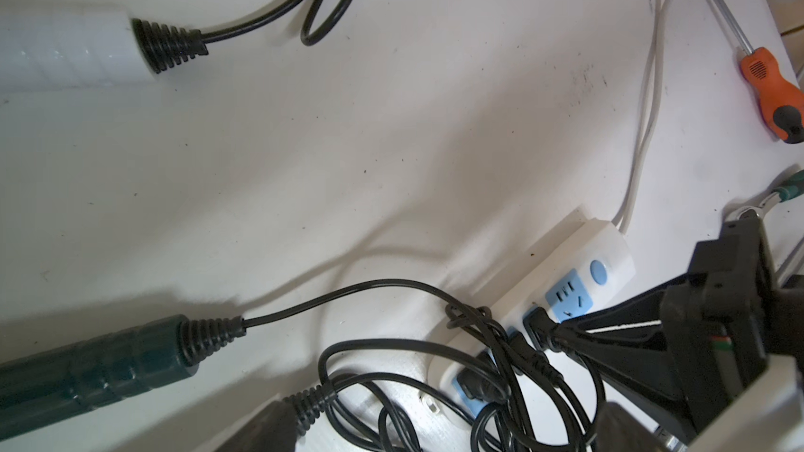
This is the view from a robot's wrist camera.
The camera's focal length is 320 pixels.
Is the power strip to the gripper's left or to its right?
Right, that's it.
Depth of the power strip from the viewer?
Estimated at 24.8 cm.
